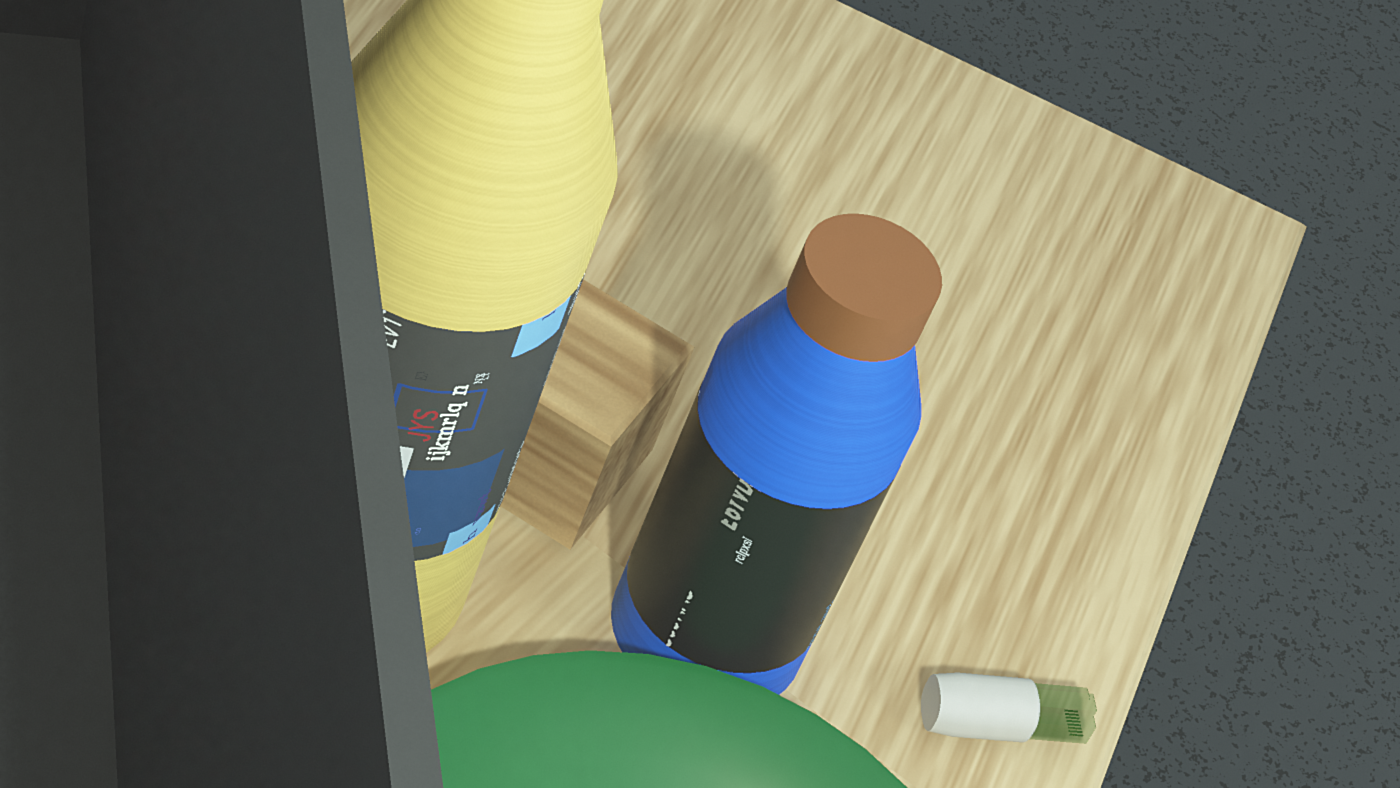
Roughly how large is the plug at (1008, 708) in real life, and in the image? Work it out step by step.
True size ~ 4.1 cm
Edge pixels: (921, 701), (1093, 716)
Size in the image = sqrt((1093 - 921)**2 + (716 - 701)**2) = 173 px
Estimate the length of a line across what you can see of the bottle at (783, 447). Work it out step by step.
True size ~ 4.6 cm
Edge pixels: (691, 408), (886, 492)
Size in the image = sqrt((886 - 691)**2 + (492 - 408)**2) = 212 px
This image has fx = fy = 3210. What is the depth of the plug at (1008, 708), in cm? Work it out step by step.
Depth = focal length * true size / size in the image = 3210 * 4.1 / 173 = 76.1 cm
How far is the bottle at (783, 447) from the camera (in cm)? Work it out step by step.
Depth = focal length * true size / size in the image = 3210 * 4.6 / 212 = 69.7 cm
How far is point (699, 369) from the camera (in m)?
0.811
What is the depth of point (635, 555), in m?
0.733
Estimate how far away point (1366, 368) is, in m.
2.059
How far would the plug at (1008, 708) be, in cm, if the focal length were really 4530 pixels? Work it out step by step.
Depth = focal length * true size / size in the image = 4530 * 4.1 / 173 = 107.4 cm
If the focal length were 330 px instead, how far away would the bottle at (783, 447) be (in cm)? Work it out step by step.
Depth = focal length * true size / size in the image = 330 * 4.6 / 212 = 7.2 cm
